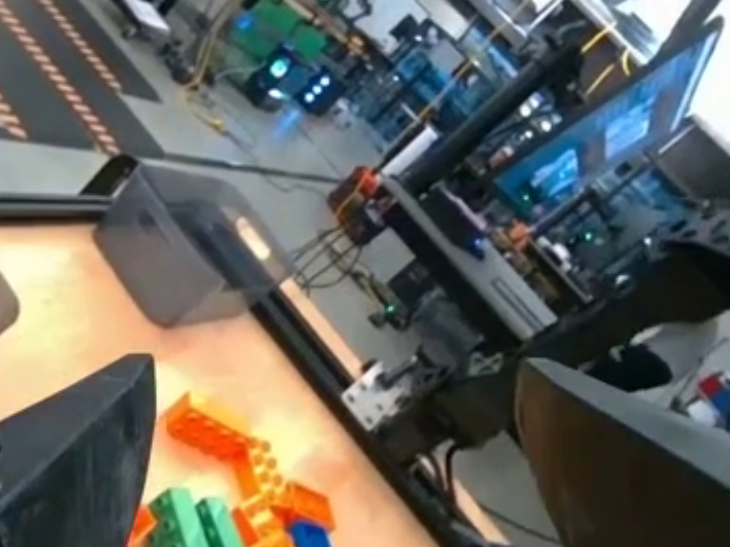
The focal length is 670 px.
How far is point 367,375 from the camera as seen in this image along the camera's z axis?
0.839m

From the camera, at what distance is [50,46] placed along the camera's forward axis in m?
3.125

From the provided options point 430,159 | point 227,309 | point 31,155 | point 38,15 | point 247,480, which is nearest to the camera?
point 247,480

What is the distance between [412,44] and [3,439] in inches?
209.88

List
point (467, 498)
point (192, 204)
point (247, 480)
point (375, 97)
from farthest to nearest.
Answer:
point (375, 97), point (467, 498), point (192, 204), point (247, 480)

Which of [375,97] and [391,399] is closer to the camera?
[391,399]

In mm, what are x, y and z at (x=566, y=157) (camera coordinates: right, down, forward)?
(388, -228, 1374)

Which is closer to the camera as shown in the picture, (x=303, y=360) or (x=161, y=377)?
(x=161, y=377)

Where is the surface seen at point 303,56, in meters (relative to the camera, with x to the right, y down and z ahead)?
(-0.472, -1.627, 4.994)

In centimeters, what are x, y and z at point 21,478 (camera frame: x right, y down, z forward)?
(-3.4, 2.0, 6.2)

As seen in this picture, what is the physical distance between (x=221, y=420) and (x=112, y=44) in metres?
3.906

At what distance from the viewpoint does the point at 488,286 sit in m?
1.300

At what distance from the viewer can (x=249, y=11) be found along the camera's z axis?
4758 millimetres

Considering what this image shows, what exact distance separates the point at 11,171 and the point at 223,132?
2.310m

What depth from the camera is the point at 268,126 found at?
16.839 ft

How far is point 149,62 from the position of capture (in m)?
4.201

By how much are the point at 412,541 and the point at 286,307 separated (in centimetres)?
30.2

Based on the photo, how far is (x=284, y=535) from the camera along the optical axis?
0.506 meters

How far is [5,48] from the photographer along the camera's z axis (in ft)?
8.938

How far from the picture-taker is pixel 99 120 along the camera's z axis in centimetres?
297.0

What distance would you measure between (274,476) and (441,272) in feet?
2.553

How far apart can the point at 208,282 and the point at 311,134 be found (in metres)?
4.882
